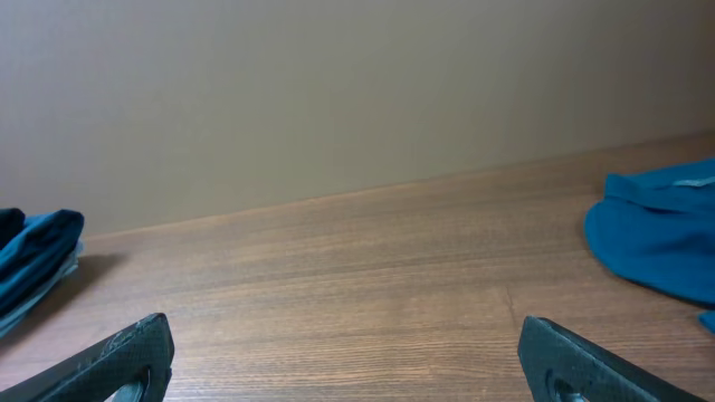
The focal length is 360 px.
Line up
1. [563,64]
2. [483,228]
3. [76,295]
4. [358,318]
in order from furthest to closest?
[76,295], [563,64], [483,228], [358,318]

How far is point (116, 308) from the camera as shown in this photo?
0.479 meters

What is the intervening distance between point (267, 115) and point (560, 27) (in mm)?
436

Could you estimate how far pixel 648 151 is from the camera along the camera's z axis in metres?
0.528

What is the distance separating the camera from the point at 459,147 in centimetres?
57.6

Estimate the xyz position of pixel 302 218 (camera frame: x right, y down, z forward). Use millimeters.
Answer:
(-84, 30, 591)

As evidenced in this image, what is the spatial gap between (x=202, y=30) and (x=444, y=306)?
49.8cm

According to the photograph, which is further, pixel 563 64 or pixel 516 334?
pixel 563 64

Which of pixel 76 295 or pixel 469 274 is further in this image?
pixel 76 295

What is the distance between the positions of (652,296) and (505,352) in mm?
140

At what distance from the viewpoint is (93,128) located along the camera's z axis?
0.624 m

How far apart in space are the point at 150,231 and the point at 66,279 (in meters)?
0.149

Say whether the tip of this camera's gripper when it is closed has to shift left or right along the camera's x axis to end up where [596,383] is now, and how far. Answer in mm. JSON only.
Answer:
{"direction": "right", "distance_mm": 46}

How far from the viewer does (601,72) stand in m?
0.499

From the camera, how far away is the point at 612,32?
0.473 meters

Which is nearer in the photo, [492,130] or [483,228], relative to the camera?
[483,228]

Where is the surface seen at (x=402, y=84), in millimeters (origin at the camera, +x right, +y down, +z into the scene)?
(72, -170, 534)

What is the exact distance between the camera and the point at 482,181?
56.7 centimetres

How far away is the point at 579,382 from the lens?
7.3cm

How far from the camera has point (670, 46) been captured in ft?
1.559

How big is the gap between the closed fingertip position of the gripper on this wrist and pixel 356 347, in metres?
0.256

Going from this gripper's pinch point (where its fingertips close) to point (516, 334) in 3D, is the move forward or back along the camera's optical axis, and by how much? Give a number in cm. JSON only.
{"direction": "forward", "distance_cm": 20.9}

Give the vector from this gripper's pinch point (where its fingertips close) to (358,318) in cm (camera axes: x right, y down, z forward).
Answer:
(0.4, 8.5, 26.8)

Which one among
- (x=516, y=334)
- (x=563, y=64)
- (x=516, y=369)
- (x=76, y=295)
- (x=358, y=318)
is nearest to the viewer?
(x=516, y=369)

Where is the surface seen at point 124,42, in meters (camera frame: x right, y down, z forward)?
(-0.348, -0.238, 0.545)

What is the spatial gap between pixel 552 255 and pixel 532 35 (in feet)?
0.987

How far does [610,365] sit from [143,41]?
65.6 cm
